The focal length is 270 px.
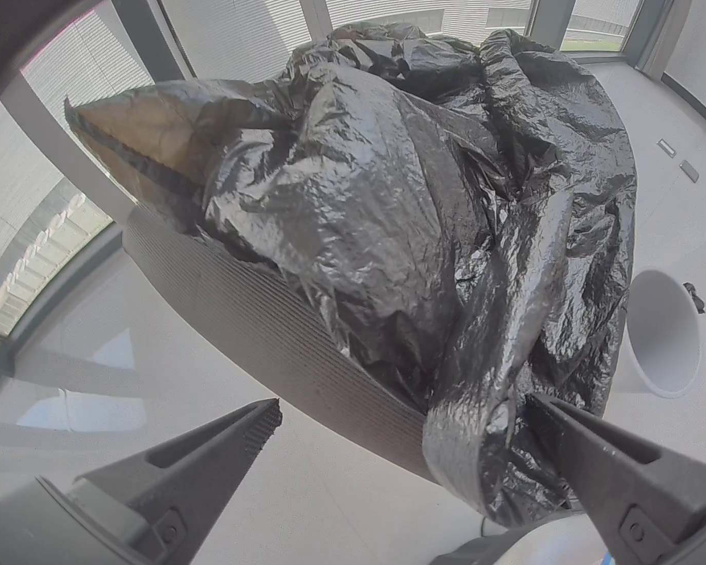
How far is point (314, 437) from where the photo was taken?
495mm

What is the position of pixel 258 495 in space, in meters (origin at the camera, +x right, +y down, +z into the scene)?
(-0.211, 0.439, 0.459)

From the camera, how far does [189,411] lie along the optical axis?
0.536 meters

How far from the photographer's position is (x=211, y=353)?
1.911 feet

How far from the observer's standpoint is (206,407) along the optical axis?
53.7 cm

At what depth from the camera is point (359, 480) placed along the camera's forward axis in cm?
45.2

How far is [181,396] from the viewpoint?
550 millimetres

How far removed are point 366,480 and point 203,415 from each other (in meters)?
0.377

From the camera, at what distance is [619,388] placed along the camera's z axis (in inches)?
15.82

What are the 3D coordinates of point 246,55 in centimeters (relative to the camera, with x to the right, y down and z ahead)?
(-31.5, -61.0, 56.2)

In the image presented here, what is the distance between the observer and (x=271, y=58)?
600 mm

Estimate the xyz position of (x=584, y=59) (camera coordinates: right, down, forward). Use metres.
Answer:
(1.381, -1.396, 0.910)

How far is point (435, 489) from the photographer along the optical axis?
1.392 ft
